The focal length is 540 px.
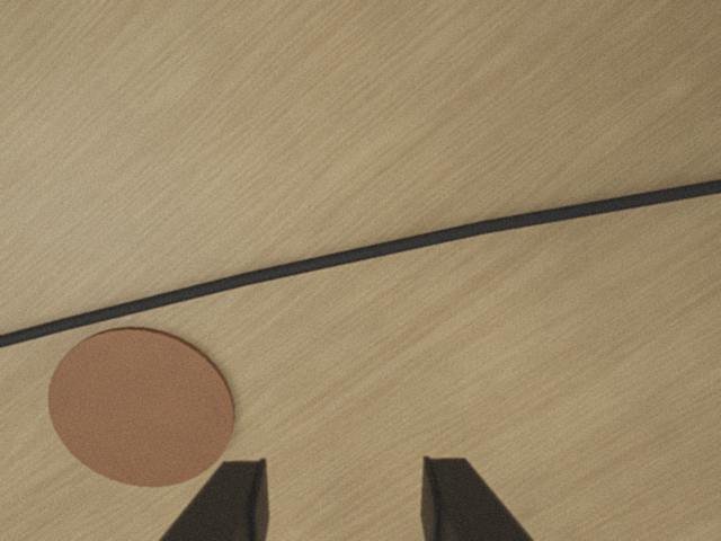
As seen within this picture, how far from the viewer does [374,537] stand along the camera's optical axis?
31.6 centimetres

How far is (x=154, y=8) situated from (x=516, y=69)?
15.4 cm

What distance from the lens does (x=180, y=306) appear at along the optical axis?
10.49 inches

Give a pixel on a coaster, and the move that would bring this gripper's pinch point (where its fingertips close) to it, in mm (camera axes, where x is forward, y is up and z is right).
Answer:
(141, 407), offset (172, -28, -111)

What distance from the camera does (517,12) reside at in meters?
0.23

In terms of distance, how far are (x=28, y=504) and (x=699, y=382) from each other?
0.37 meters

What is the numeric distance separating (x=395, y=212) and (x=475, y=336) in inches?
3.03

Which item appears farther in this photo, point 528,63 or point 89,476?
point 89,476

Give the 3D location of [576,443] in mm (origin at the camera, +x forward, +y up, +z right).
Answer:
(296, -95, 119)

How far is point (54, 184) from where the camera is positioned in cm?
24.6

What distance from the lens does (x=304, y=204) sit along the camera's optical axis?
0.822 feet

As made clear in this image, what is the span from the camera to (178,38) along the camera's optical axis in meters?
0.23

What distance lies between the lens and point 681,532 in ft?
1.04

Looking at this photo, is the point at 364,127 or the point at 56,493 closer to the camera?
the point at 364,127

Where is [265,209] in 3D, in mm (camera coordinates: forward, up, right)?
(251, 29, -44)

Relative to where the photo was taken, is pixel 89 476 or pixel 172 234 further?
pixel 89 476

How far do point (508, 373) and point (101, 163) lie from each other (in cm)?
22.2

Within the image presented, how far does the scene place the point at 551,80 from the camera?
234 mm
